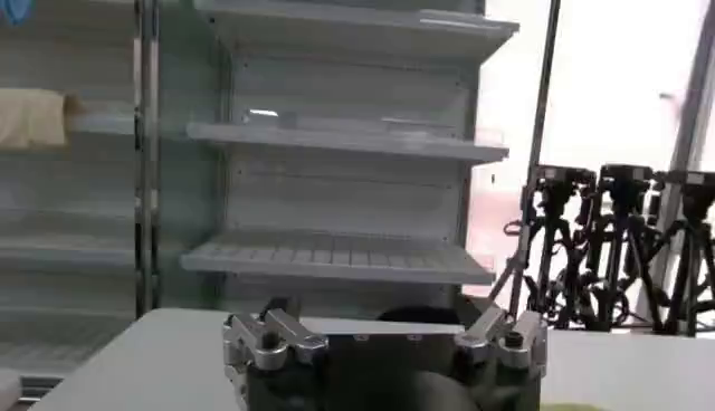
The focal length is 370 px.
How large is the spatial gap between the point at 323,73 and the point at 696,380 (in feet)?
4.143

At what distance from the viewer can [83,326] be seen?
1.284 meters

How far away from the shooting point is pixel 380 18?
0.993 metres

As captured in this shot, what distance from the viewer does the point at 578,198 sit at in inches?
54.17

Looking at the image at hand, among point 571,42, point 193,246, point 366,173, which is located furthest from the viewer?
point 571,42

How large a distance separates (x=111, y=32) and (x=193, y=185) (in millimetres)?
608

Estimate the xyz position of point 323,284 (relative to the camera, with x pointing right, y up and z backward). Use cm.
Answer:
(-13.2, -27.8, -138.8)

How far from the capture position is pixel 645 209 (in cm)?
147.7

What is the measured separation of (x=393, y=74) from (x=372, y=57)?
0.324ft

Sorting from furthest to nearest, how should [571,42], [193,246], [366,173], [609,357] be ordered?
[571,42], [366,173], [193,246], [609,357]

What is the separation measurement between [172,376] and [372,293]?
103.8 cm

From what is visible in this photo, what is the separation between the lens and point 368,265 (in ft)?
3.543

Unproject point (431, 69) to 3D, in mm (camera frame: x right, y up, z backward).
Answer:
(273, 523, -1369)

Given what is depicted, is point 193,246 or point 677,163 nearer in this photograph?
point 193,246

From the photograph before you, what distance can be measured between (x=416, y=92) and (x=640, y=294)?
1245 millimetres

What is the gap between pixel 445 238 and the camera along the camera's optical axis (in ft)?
4.675

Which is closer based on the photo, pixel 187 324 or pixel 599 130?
pixel 187 324

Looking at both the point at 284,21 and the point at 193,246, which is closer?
the point at 284,21

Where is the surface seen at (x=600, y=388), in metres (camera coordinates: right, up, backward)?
(0.297, -0.218, -0.448)

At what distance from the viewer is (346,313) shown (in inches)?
55.58

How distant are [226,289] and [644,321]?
160.3 cm

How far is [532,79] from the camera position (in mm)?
1495

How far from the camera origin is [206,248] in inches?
44.26
